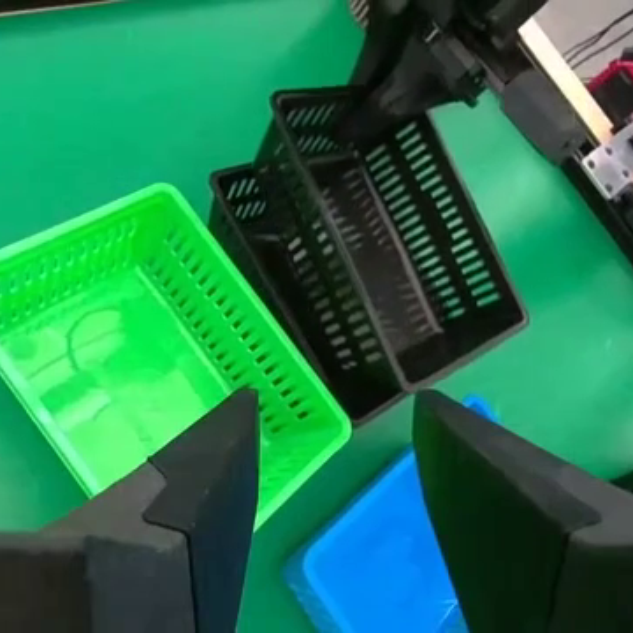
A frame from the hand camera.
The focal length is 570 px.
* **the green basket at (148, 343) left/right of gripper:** Left.
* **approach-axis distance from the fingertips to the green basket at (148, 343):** 18 cm.
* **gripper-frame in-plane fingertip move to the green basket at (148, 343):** Left by 8 cm and down by 6 cm.
